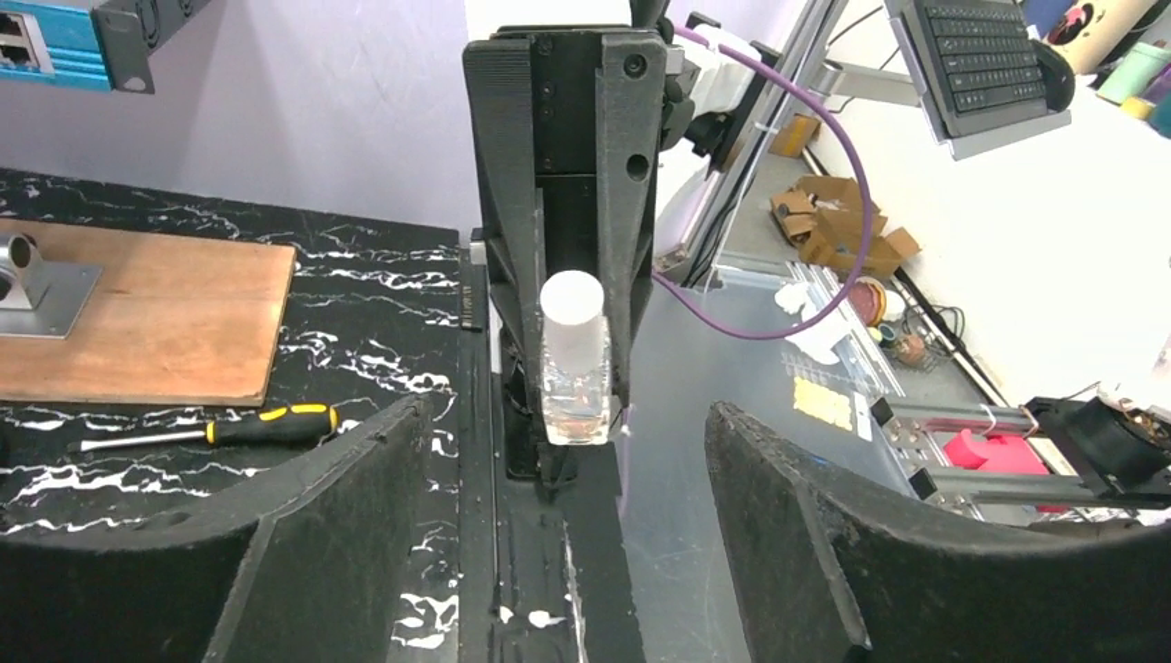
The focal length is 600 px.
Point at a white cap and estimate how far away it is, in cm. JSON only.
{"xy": [571, 290], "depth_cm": 14.9}
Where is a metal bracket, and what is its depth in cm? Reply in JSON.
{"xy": [46, 289], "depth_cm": 55.5}
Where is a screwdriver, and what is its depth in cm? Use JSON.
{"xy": [294, 424], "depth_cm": 52.2}
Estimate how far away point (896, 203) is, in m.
2.787
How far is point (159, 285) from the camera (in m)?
0.603
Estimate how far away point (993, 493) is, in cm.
72.8
